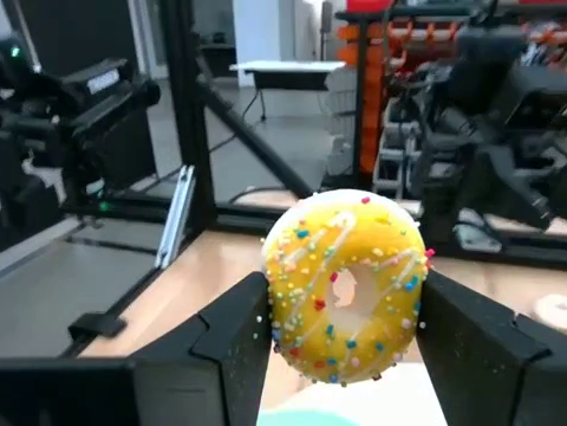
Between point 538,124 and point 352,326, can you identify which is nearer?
point 352,326

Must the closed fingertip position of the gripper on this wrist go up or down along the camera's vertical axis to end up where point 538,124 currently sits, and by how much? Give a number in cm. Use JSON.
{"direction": "up", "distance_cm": 9.8}

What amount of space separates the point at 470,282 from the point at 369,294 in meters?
0.44

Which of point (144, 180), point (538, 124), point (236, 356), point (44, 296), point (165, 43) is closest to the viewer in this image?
point (236, 356)

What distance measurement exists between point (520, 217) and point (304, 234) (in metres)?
0.26

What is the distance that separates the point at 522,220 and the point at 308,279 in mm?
258

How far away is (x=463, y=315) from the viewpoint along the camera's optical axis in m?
0.07

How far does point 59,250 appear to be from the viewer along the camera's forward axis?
2390mm

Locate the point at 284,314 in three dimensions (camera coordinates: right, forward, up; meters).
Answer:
(0.000, 0.089, -0.023)

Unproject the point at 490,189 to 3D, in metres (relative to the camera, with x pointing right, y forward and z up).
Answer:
(0.173, 0.307, 0.019)

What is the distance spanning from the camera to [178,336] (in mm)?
65

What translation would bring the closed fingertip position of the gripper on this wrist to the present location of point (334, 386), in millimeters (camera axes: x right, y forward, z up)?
(30, 233, -138)

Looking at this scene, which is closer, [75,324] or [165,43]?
[75,324]

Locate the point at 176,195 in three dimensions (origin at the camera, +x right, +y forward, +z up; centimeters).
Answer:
(-15.8, 57.6, 2.5)

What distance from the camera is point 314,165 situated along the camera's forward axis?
10.189 feet

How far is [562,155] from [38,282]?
2.38 meters

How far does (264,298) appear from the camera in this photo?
0.09 m

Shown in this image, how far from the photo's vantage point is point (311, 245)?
8.8 centimetres

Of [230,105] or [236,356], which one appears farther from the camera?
[230,105]

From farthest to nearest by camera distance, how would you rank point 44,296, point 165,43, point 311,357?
1. point 44,296
2. point 165,43
3. point 311,357

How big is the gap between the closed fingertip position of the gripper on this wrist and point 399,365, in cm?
29.6

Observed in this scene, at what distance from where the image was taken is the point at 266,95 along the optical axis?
185.73 inches

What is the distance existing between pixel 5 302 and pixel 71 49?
1.57 meters

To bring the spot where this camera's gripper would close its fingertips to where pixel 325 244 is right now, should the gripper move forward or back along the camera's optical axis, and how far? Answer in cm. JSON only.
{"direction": "back", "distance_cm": 2.1}

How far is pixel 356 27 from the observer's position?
222.6 centimetres

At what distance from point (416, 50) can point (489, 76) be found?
175.0 centimetres

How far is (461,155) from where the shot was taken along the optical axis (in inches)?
12.68
